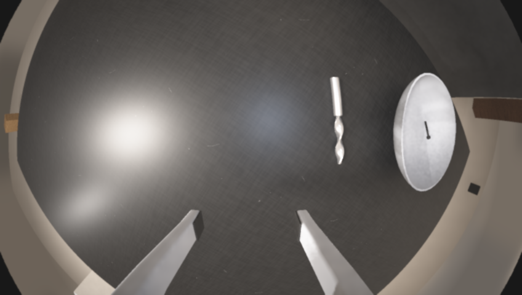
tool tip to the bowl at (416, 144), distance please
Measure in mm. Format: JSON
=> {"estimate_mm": 315}
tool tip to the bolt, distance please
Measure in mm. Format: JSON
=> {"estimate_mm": 346}
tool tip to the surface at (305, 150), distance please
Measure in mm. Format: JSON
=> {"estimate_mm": 124}
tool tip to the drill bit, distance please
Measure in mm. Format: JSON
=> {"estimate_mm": 166}
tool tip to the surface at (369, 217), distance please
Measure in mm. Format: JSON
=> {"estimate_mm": 238}
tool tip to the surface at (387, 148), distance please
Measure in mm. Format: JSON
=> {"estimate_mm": 242}
